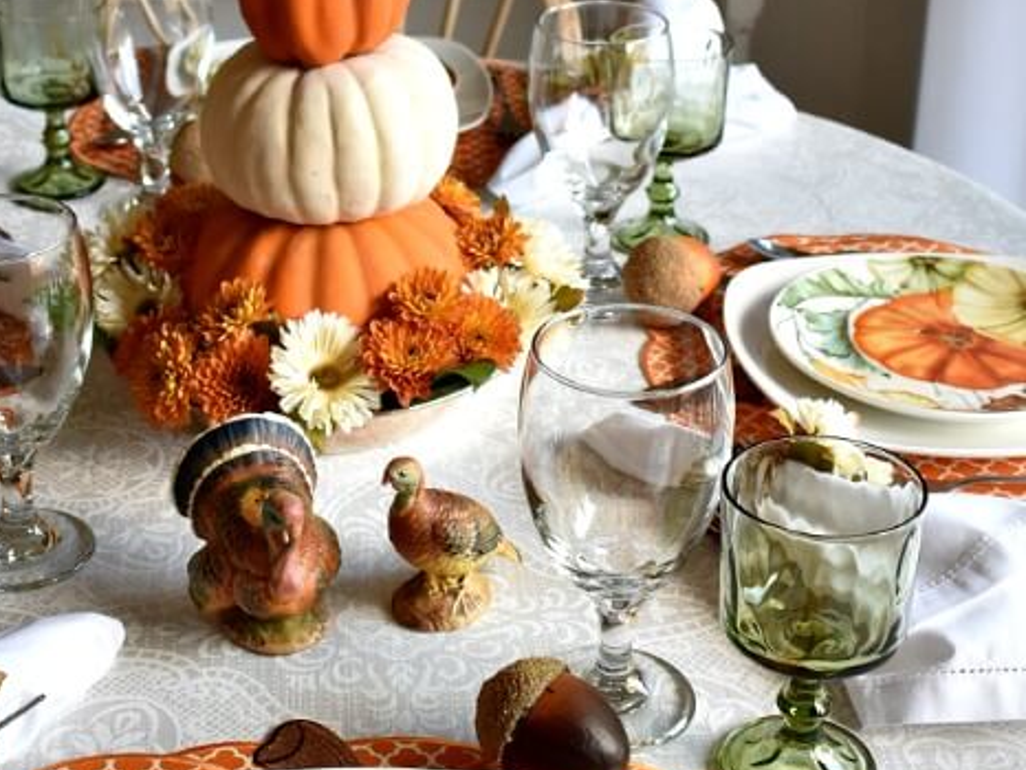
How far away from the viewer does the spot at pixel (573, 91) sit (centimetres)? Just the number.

158.1

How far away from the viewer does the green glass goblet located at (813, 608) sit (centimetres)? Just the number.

116.3

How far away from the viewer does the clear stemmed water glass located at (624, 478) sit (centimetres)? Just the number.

118.7

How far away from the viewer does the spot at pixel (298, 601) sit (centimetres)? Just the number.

126.8

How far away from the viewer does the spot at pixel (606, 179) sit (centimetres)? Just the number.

159.0

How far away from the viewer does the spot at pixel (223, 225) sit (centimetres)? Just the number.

146.8

